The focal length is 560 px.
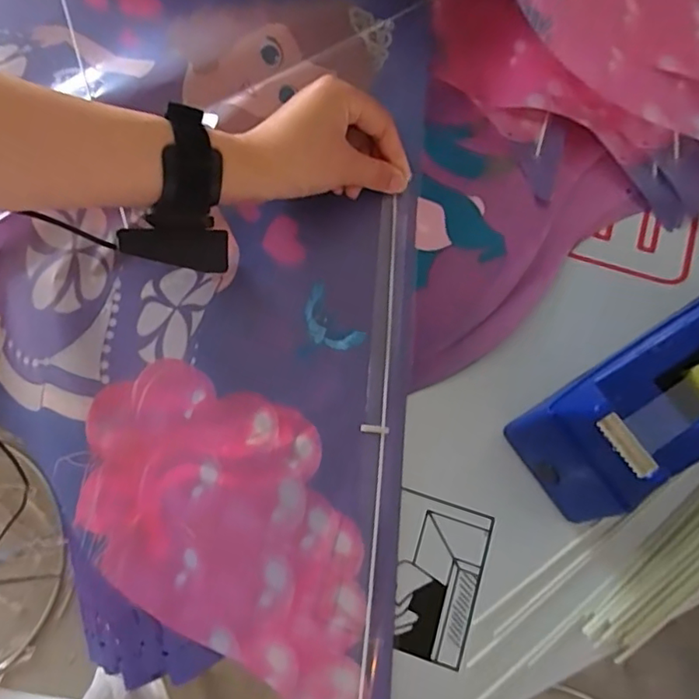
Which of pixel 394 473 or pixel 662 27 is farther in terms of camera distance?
pixel 662 27

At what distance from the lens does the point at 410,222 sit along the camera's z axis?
1.403ft

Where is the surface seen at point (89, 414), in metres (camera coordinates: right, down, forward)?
(-0.172, 0.043, 0.353)

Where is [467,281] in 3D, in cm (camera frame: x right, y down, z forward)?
(8.1, -4.6, 41.2)

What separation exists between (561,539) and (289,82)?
1.215ft

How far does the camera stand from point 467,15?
47.0 cm

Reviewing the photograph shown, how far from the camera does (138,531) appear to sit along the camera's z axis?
0.335m

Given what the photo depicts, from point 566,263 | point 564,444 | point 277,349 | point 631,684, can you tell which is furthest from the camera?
point 631,684

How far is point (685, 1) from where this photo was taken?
0.455 meters

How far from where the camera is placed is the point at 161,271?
0.397 meters

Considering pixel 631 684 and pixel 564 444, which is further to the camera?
pixel 631 684

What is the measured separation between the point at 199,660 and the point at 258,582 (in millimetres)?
55

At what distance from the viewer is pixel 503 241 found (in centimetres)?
42.1

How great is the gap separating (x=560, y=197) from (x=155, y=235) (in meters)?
0.288

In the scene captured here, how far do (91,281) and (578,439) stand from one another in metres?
0.328

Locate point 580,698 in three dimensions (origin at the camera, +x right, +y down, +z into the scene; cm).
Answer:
(30.4, 46.8, 75.7)

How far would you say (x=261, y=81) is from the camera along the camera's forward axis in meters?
0.438

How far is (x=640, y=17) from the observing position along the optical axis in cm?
44.5

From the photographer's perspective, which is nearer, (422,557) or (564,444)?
(564,444)

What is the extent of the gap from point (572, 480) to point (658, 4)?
35.9cm

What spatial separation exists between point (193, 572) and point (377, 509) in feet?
0.395

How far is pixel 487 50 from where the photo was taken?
46.3 cm

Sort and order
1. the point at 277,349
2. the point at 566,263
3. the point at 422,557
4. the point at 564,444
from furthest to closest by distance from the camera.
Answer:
1. the point at 566,263
2. the point at 277,349
3. the point at 422,557
4. the point at 564,444
